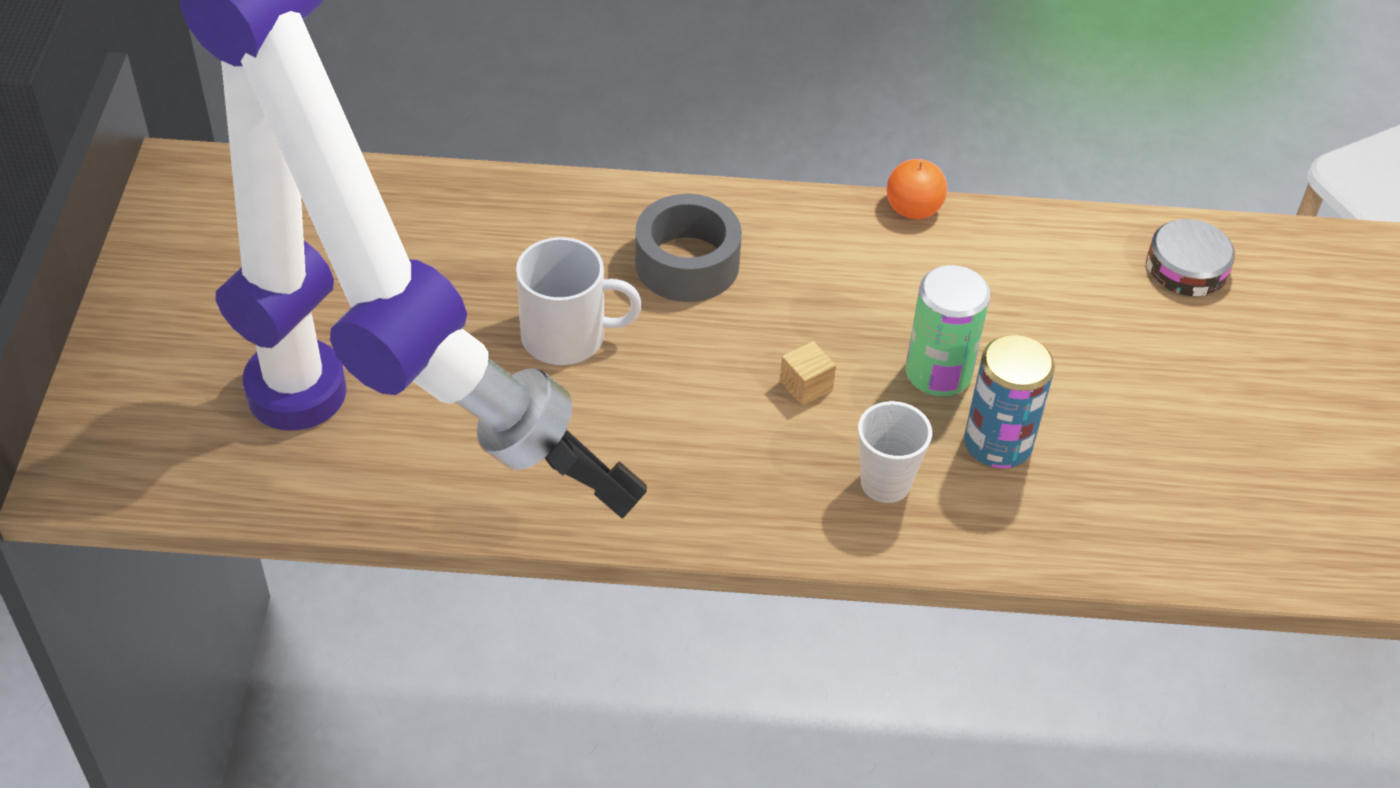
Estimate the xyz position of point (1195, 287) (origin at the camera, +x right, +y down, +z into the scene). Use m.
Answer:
(0.502, -0.108, 1.869)

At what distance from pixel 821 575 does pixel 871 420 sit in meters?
0.150

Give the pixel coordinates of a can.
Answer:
(947, 330)

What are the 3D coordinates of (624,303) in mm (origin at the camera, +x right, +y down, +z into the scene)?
(-76, -91, 1855)

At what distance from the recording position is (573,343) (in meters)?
1.779

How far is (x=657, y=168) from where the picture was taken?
10.823 ft

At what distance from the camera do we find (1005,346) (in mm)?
1669

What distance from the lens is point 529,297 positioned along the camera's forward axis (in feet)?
5.713

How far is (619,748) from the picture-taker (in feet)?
8.351

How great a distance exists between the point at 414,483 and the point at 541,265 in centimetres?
25.4

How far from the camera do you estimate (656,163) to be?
330.7 cm

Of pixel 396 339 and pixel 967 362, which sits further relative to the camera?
pixel 967 362

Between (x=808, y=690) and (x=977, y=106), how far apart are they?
1311 millimetres

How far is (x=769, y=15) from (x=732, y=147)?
389 millimetres

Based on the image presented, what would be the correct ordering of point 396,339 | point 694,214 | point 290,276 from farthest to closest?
point 694,214
point 290,276
point 396,339

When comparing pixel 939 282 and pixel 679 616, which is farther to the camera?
pixel 679 616

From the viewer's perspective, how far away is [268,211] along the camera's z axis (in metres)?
1.529

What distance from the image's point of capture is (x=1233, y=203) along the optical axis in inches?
129.38
